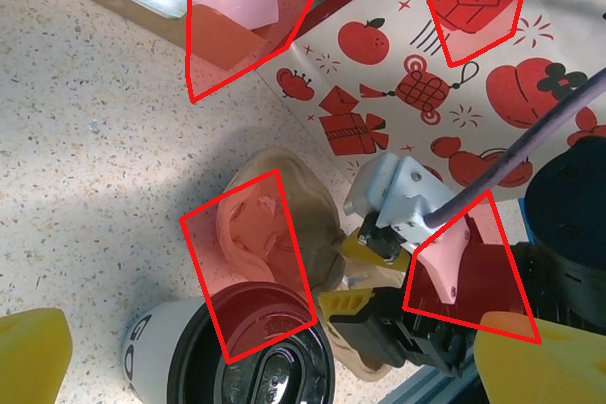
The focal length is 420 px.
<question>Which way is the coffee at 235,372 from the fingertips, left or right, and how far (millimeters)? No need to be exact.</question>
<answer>Something like 15 mm to the left.</answer>
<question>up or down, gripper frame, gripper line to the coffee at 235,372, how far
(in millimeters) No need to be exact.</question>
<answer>You need 78 mm down.</answer>
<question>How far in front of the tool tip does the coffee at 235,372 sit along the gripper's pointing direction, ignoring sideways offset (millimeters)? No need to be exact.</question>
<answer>Close to 50 mm.</answer>
